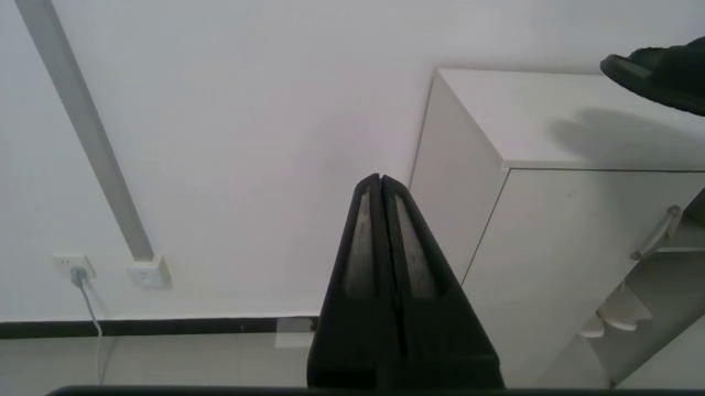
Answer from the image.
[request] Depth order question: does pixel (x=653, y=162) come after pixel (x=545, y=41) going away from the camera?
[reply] No.
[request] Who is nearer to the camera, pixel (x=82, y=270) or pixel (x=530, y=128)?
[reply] Pretty sure it's pixel (x=530, y=128).
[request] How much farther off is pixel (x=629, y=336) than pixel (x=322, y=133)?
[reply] My estimate is 13.2 cm.
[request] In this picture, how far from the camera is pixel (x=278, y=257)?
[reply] It's roughly 74.2 cm from the lens.
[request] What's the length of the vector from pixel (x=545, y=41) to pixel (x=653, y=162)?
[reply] Around 25.9 cm.
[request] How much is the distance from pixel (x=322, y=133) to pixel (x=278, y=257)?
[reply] Roughly 30.0 cm in a straight line.
